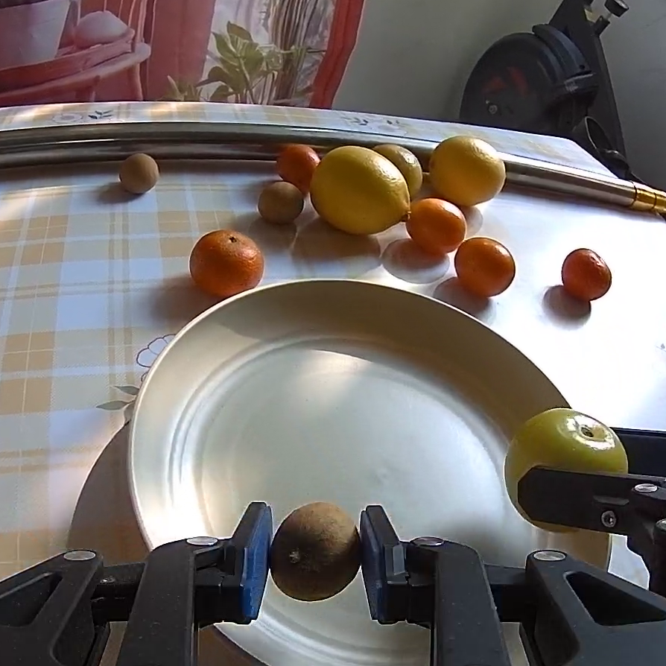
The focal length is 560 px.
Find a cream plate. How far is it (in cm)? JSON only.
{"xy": [323, 402], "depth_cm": 24.7}
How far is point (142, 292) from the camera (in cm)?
27.8
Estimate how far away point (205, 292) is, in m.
0.286
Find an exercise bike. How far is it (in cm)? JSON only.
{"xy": [584, 67], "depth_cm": 100.0}
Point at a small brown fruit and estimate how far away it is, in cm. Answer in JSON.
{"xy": [316, 550], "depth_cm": 13.3}
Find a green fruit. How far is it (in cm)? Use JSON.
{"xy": [565, 451], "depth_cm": 17.7}
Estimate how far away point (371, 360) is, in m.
0.271
